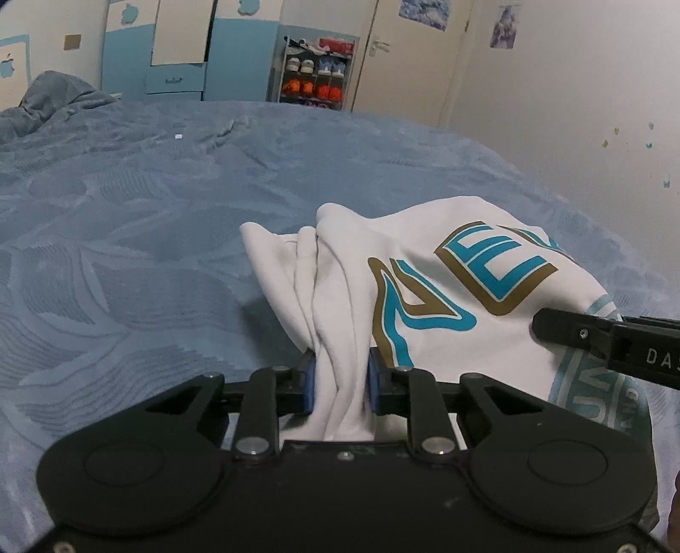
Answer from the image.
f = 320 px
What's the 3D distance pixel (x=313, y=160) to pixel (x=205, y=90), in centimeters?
152.5 centimeters
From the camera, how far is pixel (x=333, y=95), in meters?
1.964 meters
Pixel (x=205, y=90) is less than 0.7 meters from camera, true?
Nope
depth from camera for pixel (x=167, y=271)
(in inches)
9.4 inches
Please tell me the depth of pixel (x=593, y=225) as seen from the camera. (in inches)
21.0 inches
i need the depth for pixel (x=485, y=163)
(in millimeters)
732 millimeters
